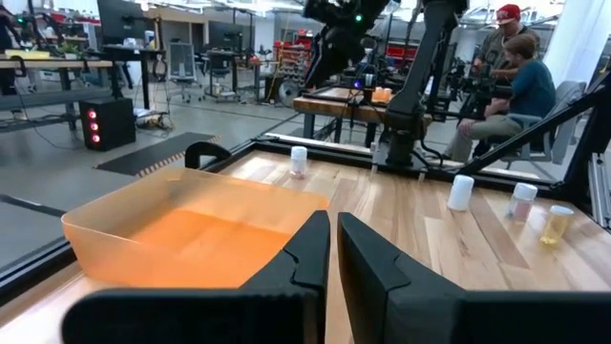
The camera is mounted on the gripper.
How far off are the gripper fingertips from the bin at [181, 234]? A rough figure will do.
37 centimetres

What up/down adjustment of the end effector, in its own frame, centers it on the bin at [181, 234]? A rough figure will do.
down: 17 centimetres

